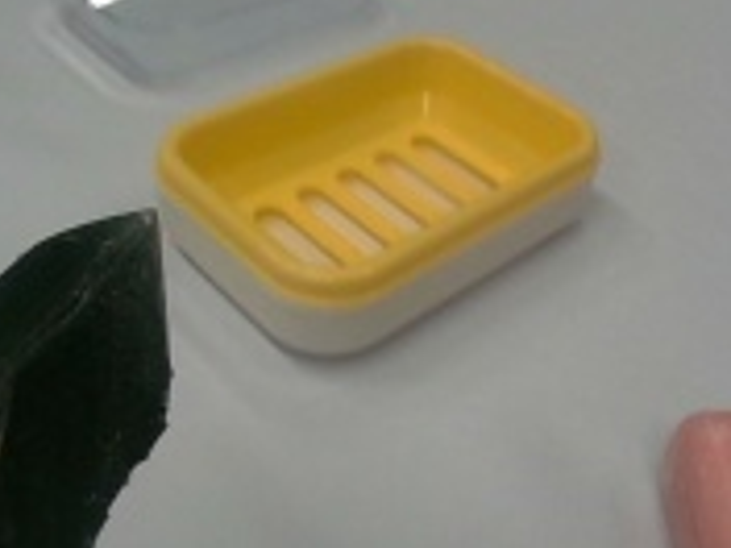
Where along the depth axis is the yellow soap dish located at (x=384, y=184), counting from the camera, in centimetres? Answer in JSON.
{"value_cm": 31.2}
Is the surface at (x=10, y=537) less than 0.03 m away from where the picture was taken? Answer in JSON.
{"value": false}
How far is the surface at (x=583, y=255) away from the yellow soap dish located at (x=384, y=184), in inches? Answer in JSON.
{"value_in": 2.9}
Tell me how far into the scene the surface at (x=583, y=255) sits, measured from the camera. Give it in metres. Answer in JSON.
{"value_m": 0.304}
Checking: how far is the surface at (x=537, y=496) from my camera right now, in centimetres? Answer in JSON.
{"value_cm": 23.4}
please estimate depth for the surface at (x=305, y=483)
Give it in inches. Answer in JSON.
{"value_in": 9.2}
